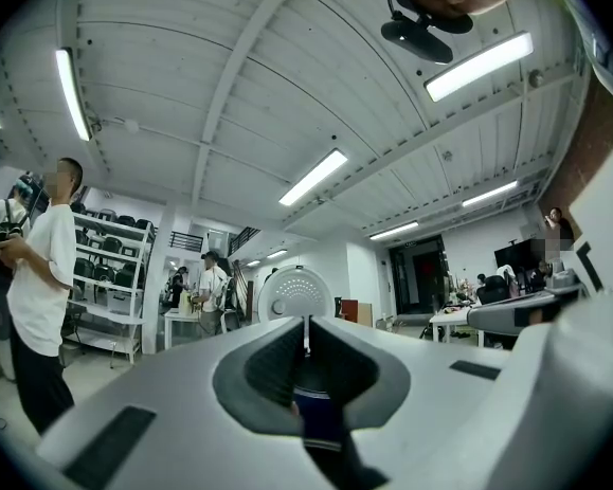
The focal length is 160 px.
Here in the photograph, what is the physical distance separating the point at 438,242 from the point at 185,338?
6.651 meters

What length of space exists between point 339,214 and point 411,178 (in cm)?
165.5

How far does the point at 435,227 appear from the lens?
12.581 feet

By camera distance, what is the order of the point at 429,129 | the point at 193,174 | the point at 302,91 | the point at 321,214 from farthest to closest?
the point at 321,214, the point at 193,174, the point at 429,129, the point at 302,91

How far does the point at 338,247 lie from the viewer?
4002 mm

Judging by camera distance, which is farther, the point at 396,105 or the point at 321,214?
the point at 321,214

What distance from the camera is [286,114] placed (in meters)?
1.426

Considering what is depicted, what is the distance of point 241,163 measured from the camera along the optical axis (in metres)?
2.070

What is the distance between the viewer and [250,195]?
2.816 metres

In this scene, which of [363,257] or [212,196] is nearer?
[212,196]

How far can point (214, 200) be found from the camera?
290.4 centimetres

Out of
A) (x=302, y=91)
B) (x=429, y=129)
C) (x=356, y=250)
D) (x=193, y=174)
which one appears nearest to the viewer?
(x=302, y=91)

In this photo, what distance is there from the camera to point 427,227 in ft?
12.363

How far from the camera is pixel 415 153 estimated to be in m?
1.638

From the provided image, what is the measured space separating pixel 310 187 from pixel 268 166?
76.0 centimetres

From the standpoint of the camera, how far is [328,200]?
2.585 m

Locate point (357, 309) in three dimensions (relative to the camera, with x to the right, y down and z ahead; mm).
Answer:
(1068, 1365, 3169)

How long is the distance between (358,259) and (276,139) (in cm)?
328.0

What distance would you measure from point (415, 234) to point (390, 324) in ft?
8.696

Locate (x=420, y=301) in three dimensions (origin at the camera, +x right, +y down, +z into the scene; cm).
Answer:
(358.0, 178.2, 428.1)

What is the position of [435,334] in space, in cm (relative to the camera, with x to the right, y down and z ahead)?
(142.4, 100.5, 135.8)

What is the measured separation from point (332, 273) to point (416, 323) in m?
3.087

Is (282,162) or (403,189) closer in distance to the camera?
(282,162)
